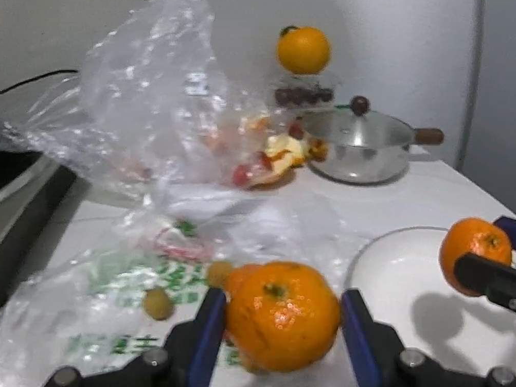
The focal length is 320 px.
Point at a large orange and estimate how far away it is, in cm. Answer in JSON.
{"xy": [284, 312], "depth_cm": 10.3}
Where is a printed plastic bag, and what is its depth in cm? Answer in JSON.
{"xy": [150, 110], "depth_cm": 31.4}
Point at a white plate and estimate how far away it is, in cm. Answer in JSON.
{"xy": [473, 335], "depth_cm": 20.3}
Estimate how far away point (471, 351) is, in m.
0.191
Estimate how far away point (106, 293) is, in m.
0.254
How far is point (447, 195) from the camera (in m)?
0.392
